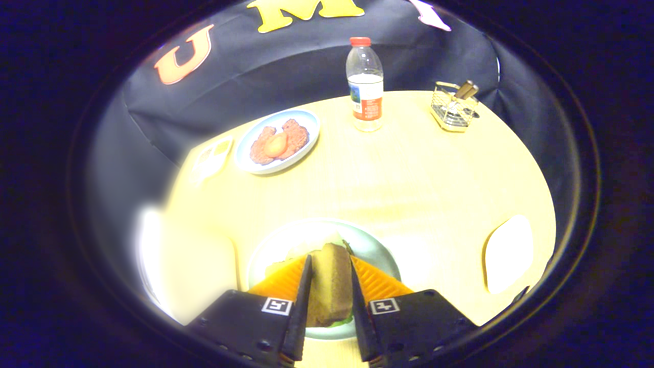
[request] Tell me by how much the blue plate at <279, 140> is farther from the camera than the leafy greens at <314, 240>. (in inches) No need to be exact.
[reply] 5 inches
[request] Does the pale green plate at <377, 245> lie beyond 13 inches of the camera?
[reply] No
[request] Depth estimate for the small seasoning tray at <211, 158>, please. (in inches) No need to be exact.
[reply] 14 inches
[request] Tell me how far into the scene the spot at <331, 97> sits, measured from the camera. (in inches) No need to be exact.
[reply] 21 inches
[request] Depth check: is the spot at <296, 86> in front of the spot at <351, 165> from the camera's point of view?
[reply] No
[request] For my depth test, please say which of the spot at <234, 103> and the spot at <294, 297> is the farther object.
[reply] The spot at <234, 103>
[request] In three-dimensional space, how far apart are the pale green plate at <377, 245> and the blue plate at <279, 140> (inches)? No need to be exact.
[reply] 11 inches
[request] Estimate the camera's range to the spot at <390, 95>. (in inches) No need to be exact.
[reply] 16 inches
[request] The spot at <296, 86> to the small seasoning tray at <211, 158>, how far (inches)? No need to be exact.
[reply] 16 inches
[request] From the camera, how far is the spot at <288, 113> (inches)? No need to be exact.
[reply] 15 inches
